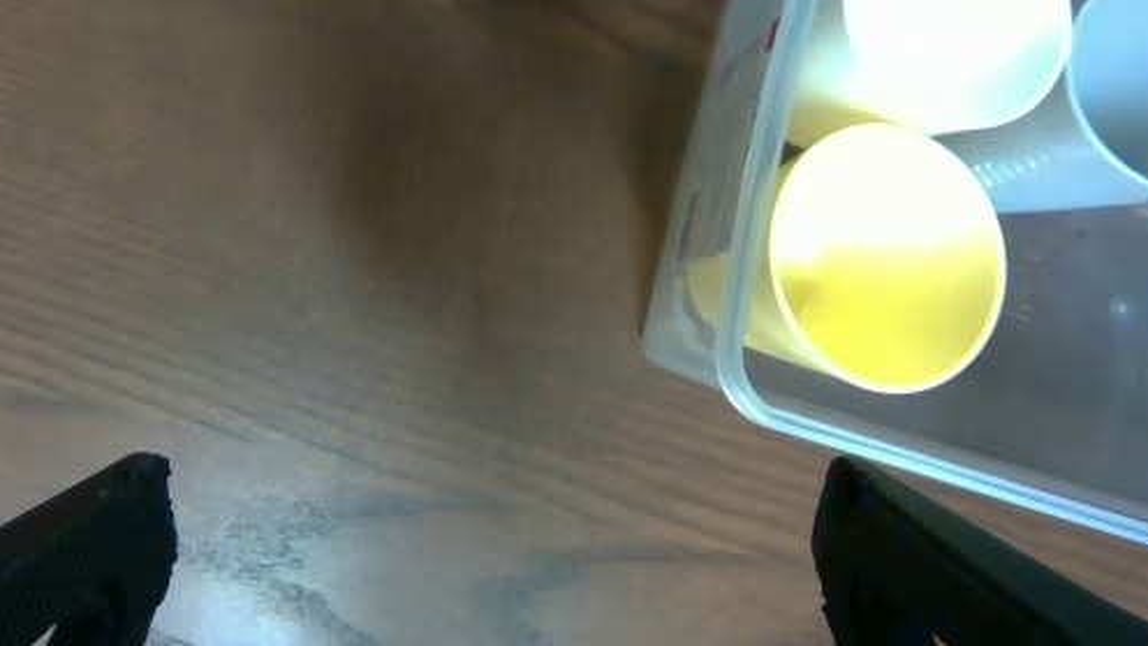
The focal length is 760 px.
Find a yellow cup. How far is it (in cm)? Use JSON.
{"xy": [878, 299], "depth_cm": 26.7}
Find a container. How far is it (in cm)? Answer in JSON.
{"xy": [1068, 429], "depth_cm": 31.4}
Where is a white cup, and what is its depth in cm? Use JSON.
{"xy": [938, 40], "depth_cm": 22.9}
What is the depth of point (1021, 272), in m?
0.321
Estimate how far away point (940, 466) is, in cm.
21.0
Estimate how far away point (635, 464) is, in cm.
28.8
